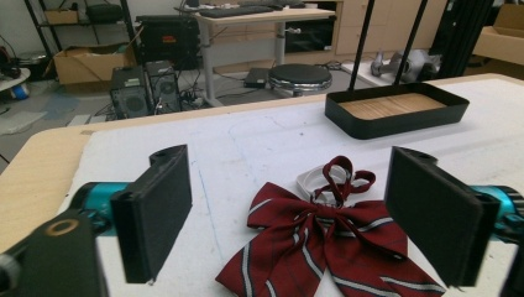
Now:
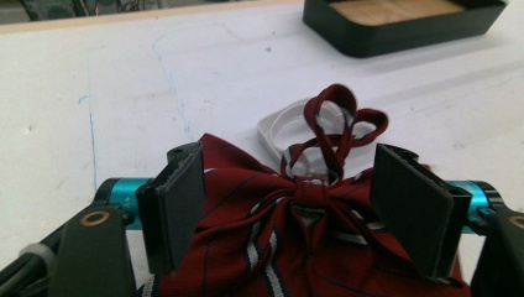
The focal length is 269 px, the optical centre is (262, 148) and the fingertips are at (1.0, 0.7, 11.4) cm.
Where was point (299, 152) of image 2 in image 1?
[319, 192]
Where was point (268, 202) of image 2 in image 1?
[303, 215]
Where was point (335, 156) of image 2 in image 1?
[341, 196]
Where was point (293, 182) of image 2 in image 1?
[316, 205]
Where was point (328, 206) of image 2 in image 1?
[335, 218]
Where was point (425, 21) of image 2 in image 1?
[412, 115]
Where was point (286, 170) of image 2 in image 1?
[312, 200]
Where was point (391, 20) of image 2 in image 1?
[387, 114]
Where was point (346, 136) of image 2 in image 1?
[347, 184]
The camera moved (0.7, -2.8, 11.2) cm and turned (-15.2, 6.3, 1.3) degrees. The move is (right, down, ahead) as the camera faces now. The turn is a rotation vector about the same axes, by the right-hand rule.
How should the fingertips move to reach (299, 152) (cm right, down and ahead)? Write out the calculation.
Same point in image 1: (319, 192)
Lens distortion: small
Corrected for the turn = (319, 192) rotated by (15.2, -6.3, -1.3) degrees = (288, 119)
Parallax in y = 119 − 152 = -33 px
Pixels from centre = 119 − 148 = -29 px
Depth = (focal length × move down − pixels from centre × move ahead) / parallax = (269 × (-2.8) − (-29) × 11.2) / (-33) = (-753.2 − (-324.8)) / (-33) = -428.4 / (-33) = 13.0 cm
Right of the camera = (x − centre x) × depth / focal length = (299 − 262) × 13.0 / 269 = 1.8 cm
Down from the camera = (y − centre y) × depth / focal length = (152 − 148) × 13.0 / 269 = 0.2 cm
Offset = (right, down, depth) − fingertips = (1.8, 0.2, 13.0) − (1.0, 0.7, 11.4) = (0.8, -0.5, 1.6) cm
Between the fingers? no
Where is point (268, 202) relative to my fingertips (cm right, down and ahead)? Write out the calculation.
Same point in image 1: (303, 215)
Lens distortion: small
Corrected for the turn = (303, 215) rotated by (15.2, -6.3, -1.3) degrees = (273, 141)
Parallax in y = 141 − 202 = -61 px
Pixels from centre = 141 − 148 = -7 px
Depth = (focal length × move down − pixels from centre × move ahead) / parallax = (269 × (-2.8) − (-7) × 11.2) / (-61) = (-753.2 − (-78.4)) / (-61) = -674.8 / (-61) = 11.1 cm
Right of the camera = (x − centre x) × depth / focal length = (268 − 262) × 11.1 / 269 = 0.2 cm
Down from the camera = (y − centre y) × depth / focal length = (202 − 148) × 11.1 / 269 = 2.2 cm
Offset = (right, down, depth) − fingertips = (0.2, 2.2, 11.1) − (1.0, 0.7, 11.4) = (-0.8, 1.5, -0.3) cm
Between the fingers? maybe
